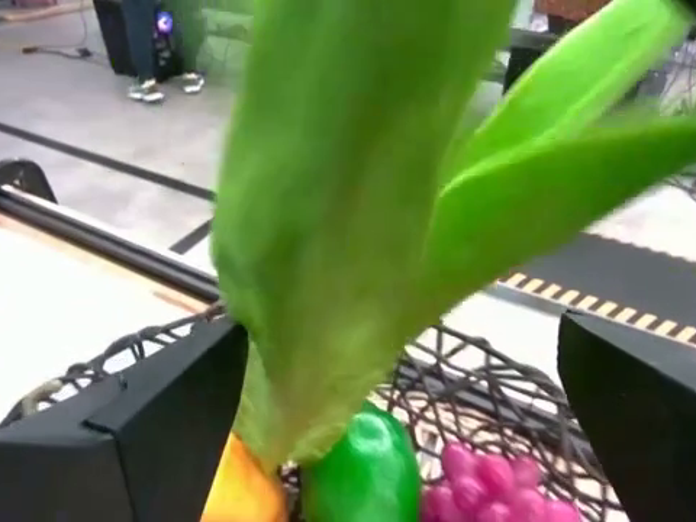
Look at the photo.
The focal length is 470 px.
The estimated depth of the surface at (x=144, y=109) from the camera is 2.866 m.
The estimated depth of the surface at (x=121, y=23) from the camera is 2.973 m.
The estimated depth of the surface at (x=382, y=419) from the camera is 0.248 m.
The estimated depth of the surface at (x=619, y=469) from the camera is 0.083 m.
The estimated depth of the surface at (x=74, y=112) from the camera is 2.818 m.
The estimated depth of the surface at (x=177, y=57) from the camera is 3.227 m.
